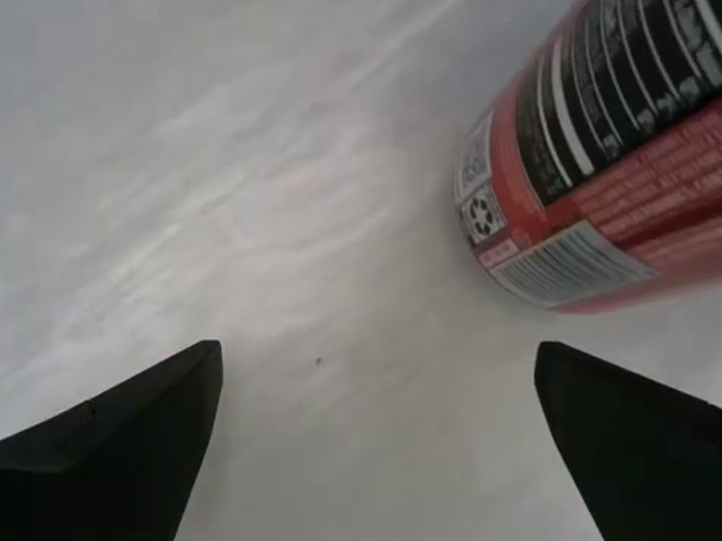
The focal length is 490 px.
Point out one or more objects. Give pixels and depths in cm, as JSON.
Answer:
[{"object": "can", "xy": [646, 149], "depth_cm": 8.3}]

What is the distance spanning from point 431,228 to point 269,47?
72 millimetres

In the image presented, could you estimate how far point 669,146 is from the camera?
81mm

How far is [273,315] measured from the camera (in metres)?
0.128

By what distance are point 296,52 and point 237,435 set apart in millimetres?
110

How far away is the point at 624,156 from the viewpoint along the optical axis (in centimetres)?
8.7

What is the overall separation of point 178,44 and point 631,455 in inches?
5.75

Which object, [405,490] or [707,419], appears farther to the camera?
[405,490]

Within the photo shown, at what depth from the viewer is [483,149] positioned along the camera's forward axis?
0.123 meters

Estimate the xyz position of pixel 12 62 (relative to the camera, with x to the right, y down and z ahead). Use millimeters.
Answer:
(-93, -56, 125)

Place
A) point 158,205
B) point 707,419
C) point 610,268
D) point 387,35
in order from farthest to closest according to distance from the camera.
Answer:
1. point 387,35
2. point 158,205
3. point 610,268
4. point 707,419

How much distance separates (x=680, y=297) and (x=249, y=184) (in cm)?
13.8

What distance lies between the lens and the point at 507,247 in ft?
0.395

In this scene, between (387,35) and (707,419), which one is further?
(387,35)

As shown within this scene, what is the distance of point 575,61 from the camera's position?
0.092 m

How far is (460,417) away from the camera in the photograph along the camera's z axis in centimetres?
13.4

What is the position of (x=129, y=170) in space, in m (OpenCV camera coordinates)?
(-0.062, -0.027, 0.127)

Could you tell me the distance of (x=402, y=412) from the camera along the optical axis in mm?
131
